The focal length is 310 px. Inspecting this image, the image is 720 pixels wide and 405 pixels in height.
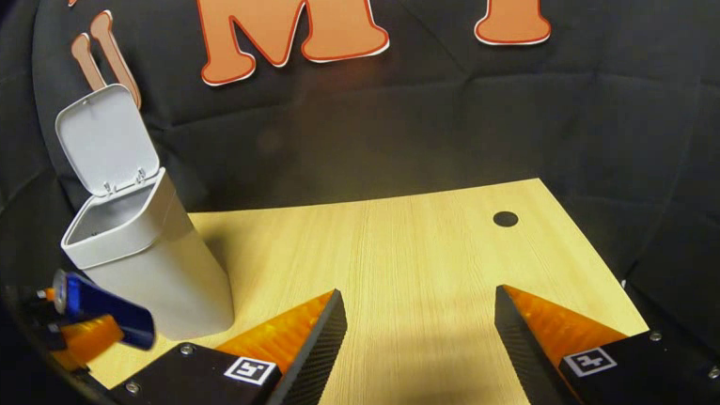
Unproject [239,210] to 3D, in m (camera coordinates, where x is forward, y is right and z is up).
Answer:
(0.868, -0.365, -0.037)

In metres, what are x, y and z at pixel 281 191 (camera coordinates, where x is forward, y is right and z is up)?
(0.728, -0.192, 0.027)

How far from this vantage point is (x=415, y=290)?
506 mm

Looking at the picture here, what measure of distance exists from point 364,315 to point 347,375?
130 millimetres

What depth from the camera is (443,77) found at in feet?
1.696

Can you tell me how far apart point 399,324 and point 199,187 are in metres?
0.604

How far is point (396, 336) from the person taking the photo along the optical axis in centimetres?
43.2

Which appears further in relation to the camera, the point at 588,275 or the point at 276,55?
the point at 276,55

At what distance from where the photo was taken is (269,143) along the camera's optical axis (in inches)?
24.77

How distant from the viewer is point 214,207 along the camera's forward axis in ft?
2.522

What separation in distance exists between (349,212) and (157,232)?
0.485 metres

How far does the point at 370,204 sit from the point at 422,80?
37.3 cm

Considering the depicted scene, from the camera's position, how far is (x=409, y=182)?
0.708 metres

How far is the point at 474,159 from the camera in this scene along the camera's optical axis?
2.142ft

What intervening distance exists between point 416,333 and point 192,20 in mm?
729

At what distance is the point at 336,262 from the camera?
0.619m

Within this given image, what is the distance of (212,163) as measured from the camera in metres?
0.663

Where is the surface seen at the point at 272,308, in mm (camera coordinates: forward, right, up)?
(536, -173, -232)

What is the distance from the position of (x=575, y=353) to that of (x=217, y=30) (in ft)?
2.119

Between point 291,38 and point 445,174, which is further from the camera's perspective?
point 445,174

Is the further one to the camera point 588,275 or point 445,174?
point 445,174
